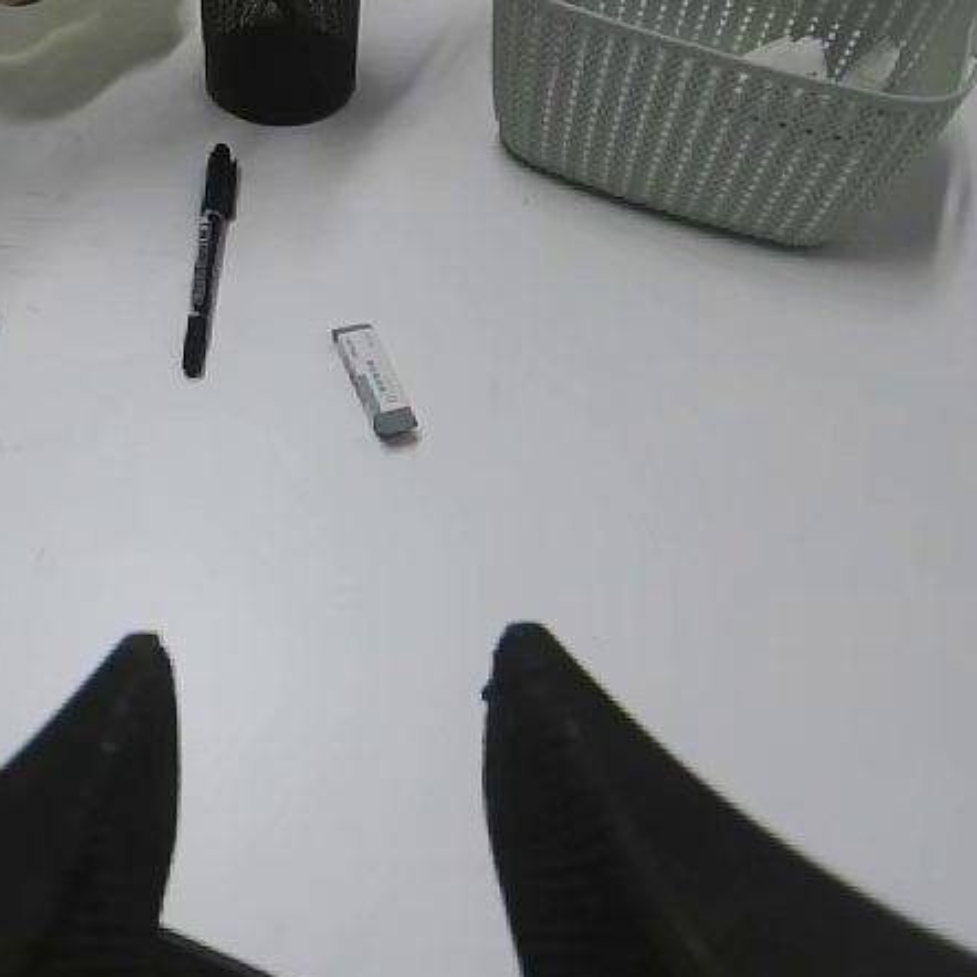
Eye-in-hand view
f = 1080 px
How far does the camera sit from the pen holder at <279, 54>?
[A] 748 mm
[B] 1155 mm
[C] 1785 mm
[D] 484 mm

[D]

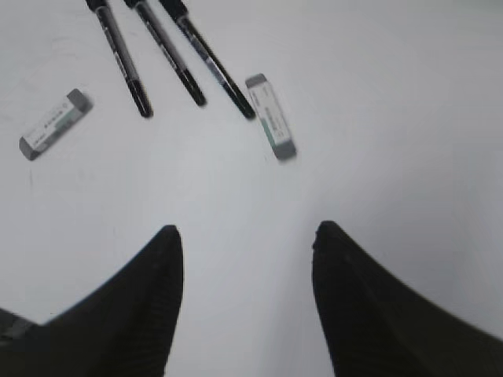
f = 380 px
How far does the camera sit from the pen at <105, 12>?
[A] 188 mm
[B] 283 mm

[B]

